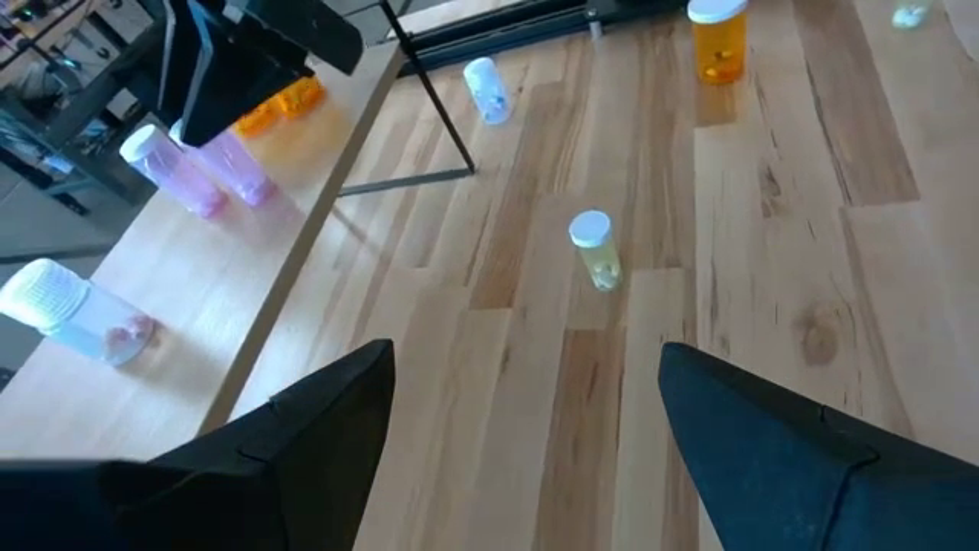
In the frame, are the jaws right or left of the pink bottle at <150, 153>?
right
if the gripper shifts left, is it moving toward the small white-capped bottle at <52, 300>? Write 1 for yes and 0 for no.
1
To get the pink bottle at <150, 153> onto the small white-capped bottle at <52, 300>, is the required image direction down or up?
down
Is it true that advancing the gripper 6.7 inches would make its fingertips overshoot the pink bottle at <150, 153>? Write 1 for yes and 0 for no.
0
